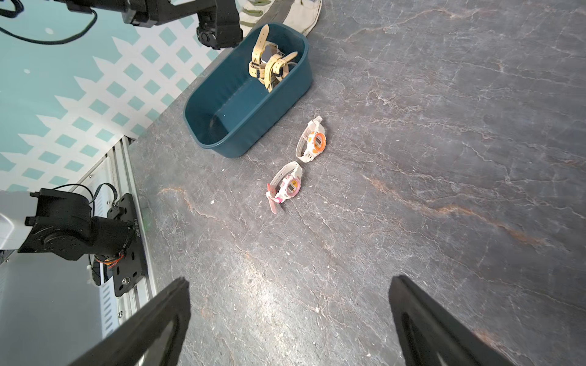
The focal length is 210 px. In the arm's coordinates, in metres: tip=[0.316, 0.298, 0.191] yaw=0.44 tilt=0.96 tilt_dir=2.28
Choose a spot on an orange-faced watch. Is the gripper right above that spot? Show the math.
Orange-faced watch: at (314, 140)
Where the gripper would land: (343, 287)
Error right in the picture ≈ -0.019 m
Error up in the picture ≈ 0.181 m
Picture right, in the arm's axes = (cos(yaw), sin(yaw)) = (cos(0.44), sin(0.44)) = (0.905, 0.426)
Picture up, in the arm's axes = (-sin(yaw), cos(yaw)) = (-0.426, 0.905)
Move = error right × picture right + error up × picture up = -0.019 × (0.905, 0.426) + 0.181 × (-0.426, 0.905) = (-0.094, 0.156) m
Target = tip + move = (0.316, 0.298) + (-0.094, 0.156) = (0.222, 0.454) m
Length of the move = √((-0.094)² + 0.156²) = 0.182 m
Lined up (within 0.02 m)? 0.182 ≥ 0.02, so no
